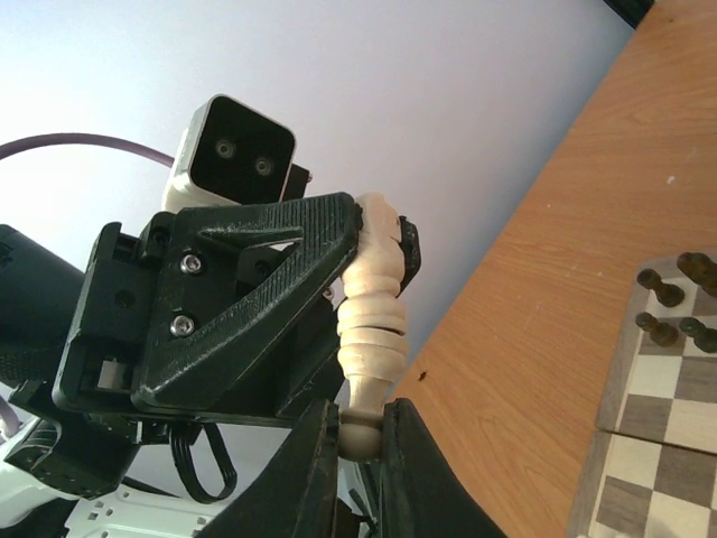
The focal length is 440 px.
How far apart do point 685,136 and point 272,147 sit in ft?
1.407

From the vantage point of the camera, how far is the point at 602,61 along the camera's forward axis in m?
0.672

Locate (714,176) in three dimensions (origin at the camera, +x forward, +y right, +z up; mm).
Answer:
(368, 302, 77)

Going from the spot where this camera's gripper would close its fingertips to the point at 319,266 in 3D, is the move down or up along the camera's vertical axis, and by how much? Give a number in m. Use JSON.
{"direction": "up", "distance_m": 0.033}

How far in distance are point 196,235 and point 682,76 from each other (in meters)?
0.554

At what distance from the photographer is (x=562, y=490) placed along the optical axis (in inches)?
13.25

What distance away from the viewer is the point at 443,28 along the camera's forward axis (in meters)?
0.623

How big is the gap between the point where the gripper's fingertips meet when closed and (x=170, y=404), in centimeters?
6.5

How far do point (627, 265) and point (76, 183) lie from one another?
2.104ft

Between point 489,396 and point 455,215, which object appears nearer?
point 489,396

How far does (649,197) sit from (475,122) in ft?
0.990

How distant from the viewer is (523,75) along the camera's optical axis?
0.657 m

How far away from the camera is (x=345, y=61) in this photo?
1.998 feet

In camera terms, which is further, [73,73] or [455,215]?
[455,215]

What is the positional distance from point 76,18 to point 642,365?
705mm

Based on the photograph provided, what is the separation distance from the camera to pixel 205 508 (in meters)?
0.396

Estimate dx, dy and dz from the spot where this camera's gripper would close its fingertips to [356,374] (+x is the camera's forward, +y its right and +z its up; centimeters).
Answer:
(0.0, -0.2, 0.9)

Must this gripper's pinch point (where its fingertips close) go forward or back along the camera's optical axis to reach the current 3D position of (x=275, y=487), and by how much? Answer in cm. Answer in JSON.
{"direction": "back", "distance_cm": 3.9}

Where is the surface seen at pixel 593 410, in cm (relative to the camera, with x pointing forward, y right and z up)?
(35.0, 18.9, -11.6)

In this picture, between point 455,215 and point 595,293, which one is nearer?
point 595,293

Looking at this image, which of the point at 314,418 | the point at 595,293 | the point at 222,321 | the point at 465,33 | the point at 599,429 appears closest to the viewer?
the point at 314,418

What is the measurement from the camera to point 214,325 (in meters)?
0.120

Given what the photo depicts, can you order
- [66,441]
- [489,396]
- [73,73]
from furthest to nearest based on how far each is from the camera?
[73,73] > [489,396] > [66,441]

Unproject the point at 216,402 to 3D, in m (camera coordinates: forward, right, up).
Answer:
(0.142, -0.046, -0.044)

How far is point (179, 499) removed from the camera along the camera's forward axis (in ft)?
1.331

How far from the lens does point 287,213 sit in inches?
4.79

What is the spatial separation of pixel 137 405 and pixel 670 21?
0.707 m
